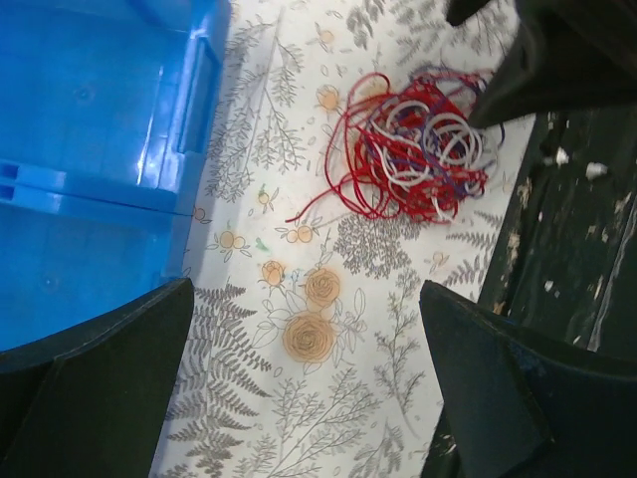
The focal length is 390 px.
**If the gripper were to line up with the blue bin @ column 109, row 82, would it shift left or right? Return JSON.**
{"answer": "left"}

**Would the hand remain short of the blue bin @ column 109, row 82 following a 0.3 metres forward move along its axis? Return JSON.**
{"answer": false}

